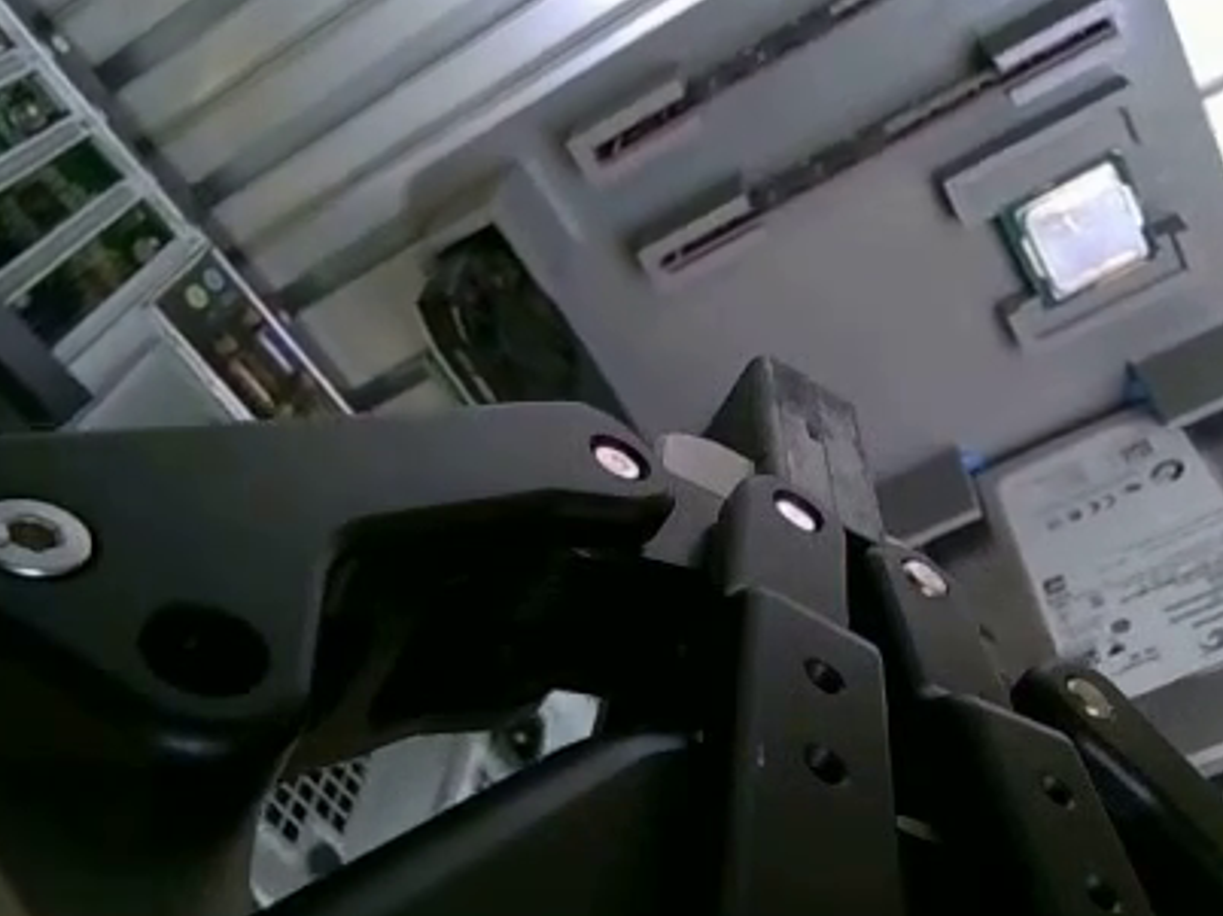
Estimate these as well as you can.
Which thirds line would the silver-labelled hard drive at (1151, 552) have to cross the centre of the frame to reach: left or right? left
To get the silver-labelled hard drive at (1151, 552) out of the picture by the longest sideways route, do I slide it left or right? left
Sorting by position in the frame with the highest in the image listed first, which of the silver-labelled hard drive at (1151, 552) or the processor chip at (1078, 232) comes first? the processor chip
